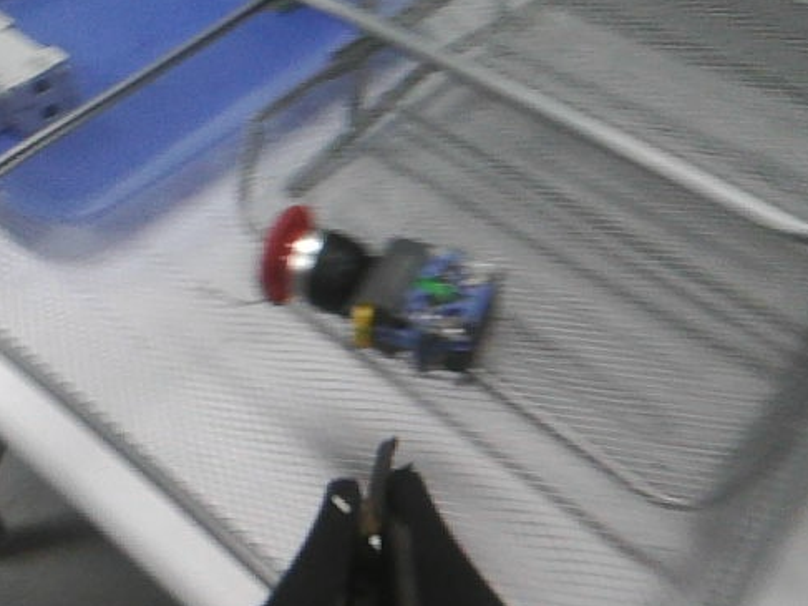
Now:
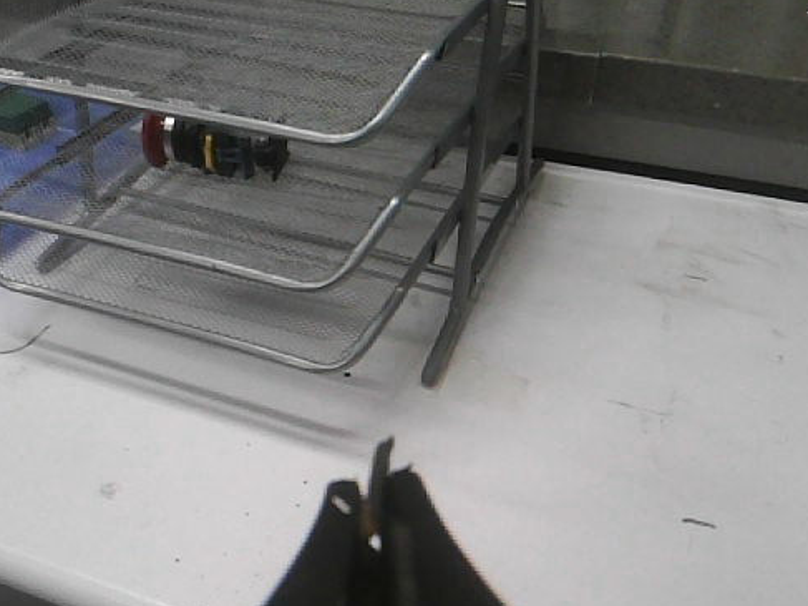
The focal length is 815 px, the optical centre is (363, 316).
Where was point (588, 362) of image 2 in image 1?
out of view
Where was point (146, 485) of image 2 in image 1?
hidden
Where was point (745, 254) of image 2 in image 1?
out of view
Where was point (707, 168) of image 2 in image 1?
out of view
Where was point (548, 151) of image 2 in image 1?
out of view
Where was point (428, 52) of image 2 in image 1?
out of view
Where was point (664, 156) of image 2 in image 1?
out of view
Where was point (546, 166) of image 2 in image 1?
out of view
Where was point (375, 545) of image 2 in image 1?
on the gripper
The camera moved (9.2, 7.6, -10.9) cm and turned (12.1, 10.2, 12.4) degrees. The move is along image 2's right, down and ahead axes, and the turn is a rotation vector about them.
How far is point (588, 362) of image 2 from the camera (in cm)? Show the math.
Match in image 1: out of view, so can't triangulate
Estimated depth ≈ 49.0 cm
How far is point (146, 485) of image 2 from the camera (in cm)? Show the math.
Match in image 1: hidden, so can't triangulate
Estimated depth ≈ 41.2 cm
